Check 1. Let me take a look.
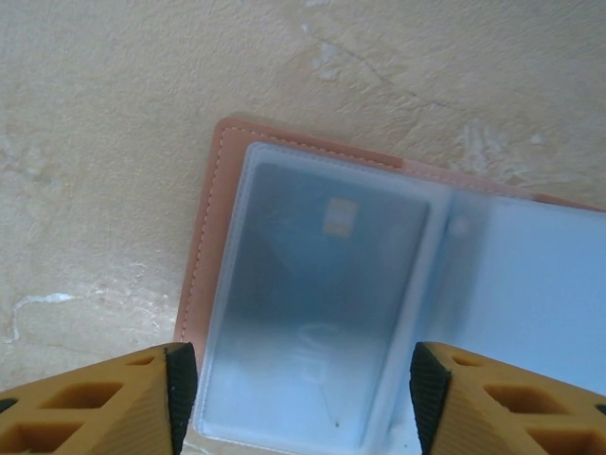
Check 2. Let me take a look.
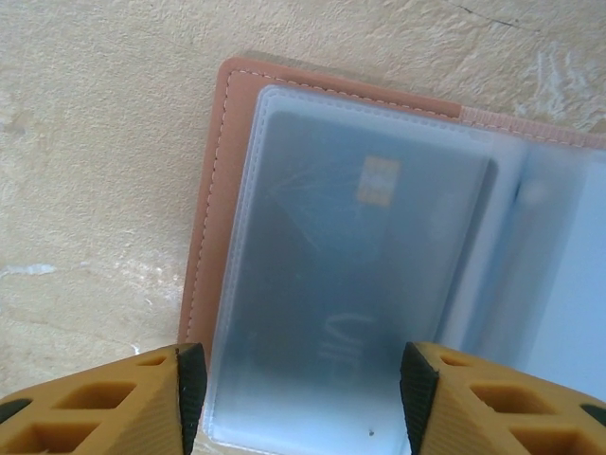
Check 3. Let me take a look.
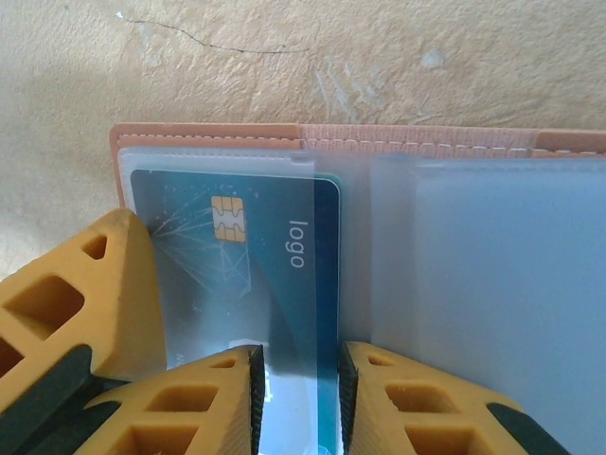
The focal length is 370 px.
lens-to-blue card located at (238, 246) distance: 3.6 inches
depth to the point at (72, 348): 2.5 inches
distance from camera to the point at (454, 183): 2.7 inches
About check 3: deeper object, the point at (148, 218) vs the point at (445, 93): the point at (148, 218)
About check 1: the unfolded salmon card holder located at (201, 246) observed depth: 4.8 inches
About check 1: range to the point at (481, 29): 4.4 inches
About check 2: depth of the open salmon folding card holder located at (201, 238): 4.1 inches
